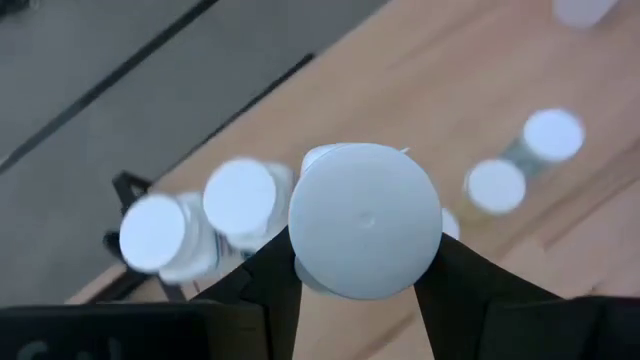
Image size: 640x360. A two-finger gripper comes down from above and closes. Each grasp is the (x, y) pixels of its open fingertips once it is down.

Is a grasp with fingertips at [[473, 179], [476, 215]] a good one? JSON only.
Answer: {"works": false, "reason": "too_narrow"}

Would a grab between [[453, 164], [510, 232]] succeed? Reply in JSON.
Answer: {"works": true}

